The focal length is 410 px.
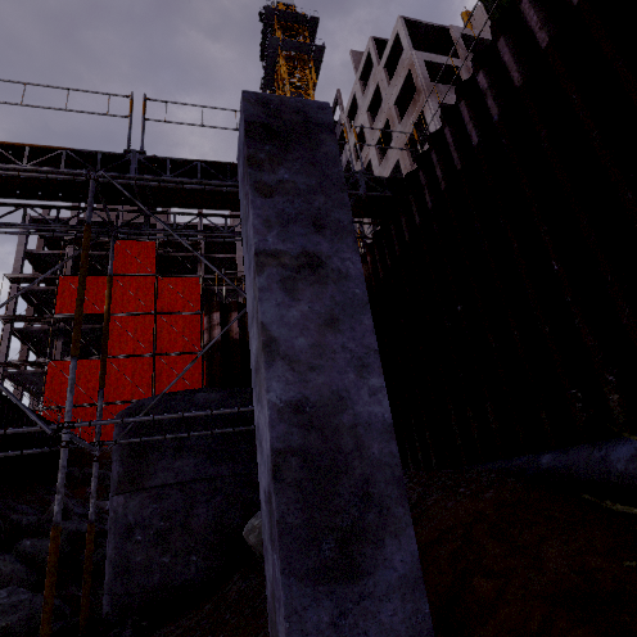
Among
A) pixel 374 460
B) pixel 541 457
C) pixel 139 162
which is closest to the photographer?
pixel 374 460

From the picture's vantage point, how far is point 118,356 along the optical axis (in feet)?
119

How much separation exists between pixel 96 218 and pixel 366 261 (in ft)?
137

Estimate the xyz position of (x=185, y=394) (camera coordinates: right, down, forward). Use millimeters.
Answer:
(-2399, 1393, 7651)

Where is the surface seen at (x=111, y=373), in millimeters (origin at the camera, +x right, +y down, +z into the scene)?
(-17287, 4589, 35656)

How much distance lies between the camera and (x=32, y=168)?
6.44 metres

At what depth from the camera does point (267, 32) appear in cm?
4003

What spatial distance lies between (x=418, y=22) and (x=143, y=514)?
34.5 m

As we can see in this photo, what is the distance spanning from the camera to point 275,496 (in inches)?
69.4

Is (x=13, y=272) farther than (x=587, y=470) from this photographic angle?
Yes

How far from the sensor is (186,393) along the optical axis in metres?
7.78

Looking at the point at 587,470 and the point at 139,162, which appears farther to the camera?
the point at 139,162

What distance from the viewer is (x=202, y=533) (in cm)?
678

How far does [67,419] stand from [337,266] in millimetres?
4449

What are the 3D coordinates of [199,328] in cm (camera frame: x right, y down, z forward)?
(-1093, 91, 3897)

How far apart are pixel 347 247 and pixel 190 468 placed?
6.08 meters

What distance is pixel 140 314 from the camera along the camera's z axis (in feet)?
126

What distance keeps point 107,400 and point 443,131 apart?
35156 mm

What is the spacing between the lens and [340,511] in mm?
1792

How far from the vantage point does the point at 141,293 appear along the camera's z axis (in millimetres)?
39160

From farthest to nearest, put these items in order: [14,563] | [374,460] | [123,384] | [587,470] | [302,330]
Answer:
[123,384] → [14,563] → [587,470] → [302,330] → [374,460]

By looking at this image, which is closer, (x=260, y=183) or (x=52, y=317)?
(x=260, y=183)

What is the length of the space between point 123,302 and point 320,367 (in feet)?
133
